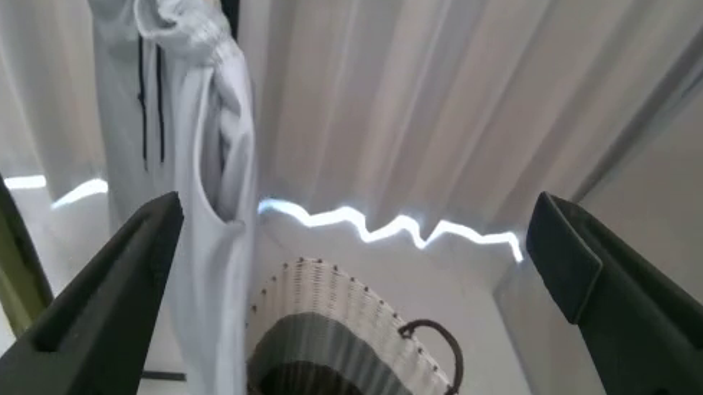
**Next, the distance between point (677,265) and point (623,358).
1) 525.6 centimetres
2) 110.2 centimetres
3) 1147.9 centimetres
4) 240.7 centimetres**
2)

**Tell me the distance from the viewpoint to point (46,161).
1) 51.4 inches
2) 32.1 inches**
1)

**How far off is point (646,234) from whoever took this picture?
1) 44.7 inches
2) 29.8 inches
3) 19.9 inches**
1)

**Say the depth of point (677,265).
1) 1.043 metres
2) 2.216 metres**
1)

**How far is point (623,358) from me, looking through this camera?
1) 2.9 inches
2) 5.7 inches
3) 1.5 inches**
2)

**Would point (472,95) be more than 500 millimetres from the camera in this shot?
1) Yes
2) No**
1)

